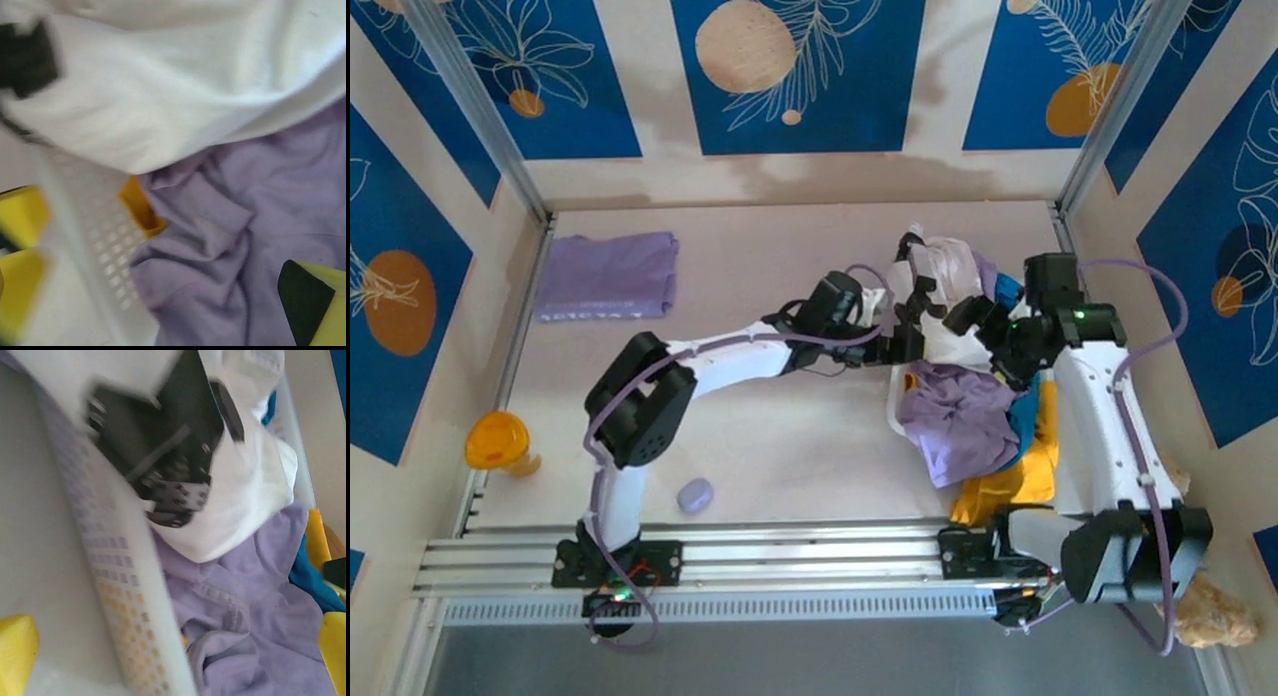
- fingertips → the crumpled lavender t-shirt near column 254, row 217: 10.8 cm
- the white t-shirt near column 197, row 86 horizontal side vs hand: Right
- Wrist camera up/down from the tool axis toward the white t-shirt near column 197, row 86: Up
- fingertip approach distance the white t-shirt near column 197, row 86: 6.0 cm
